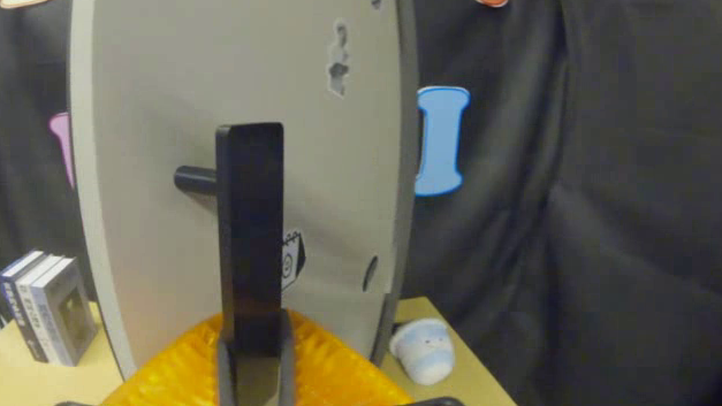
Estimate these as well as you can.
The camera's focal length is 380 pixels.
Let me know the depth of the surface at x=50, y=276.
Answer:
52.0 cm
Let me know the depth of the surface at x=475, y=206.
Answer:
103.2 cm
Let me know the depth of the surface at x=38, y=137.
Answer:
59.3 cm
Let me know the depth of the surface at x=485, y=30.
Answer:
88.9 cm
Let me know the depth of the surface at x=529, y=91.
Answer:
96.8 cm
Let me know the depth of the surface at x=327, y=347.
Answer:
11.8 cm
Quick sanity check: the surface at x=516, y=198 more than 63 cm out from the camera? True or false?
Answer:
True
